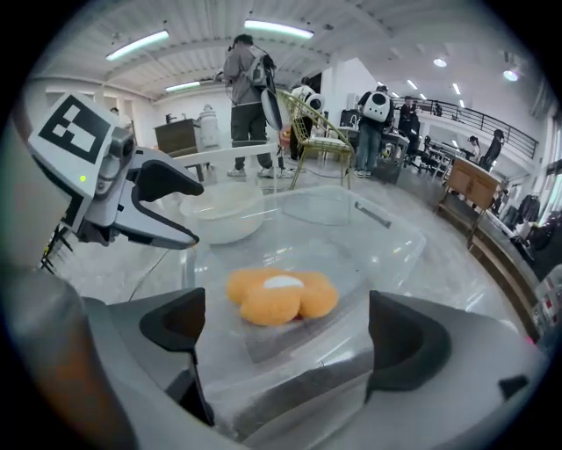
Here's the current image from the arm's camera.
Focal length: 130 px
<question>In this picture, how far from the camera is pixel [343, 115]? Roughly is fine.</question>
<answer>approx. 2.5m</answer>
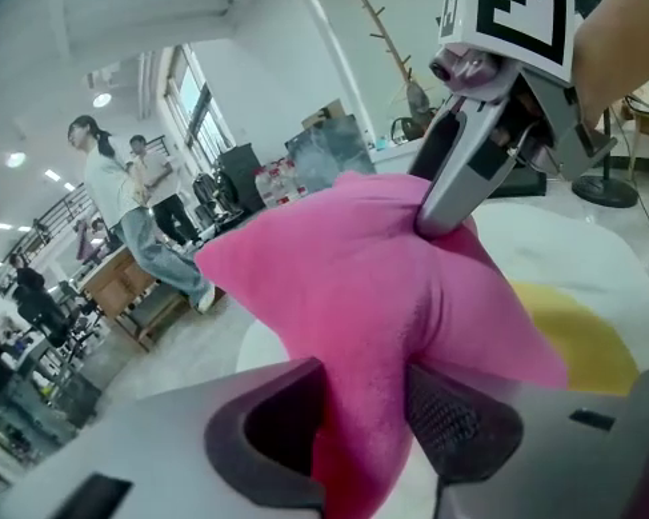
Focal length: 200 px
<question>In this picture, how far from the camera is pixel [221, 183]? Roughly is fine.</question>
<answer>approx. 2.6m</answer>
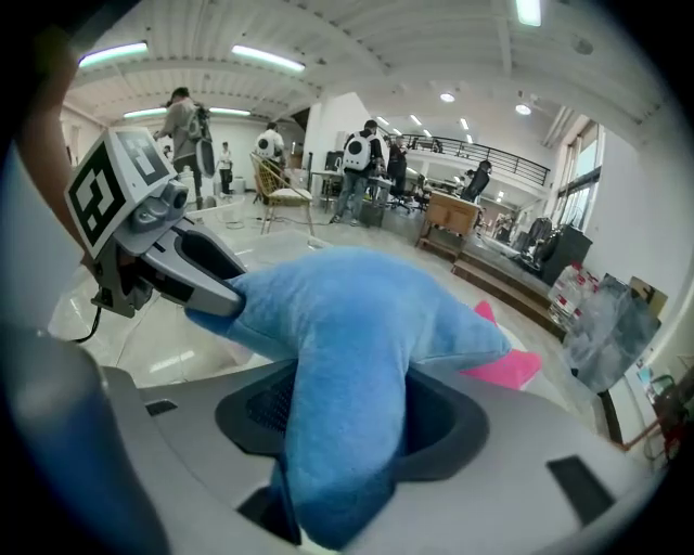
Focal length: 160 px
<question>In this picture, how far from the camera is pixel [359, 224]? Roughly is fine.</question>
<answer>approx. 2.7m</answer>
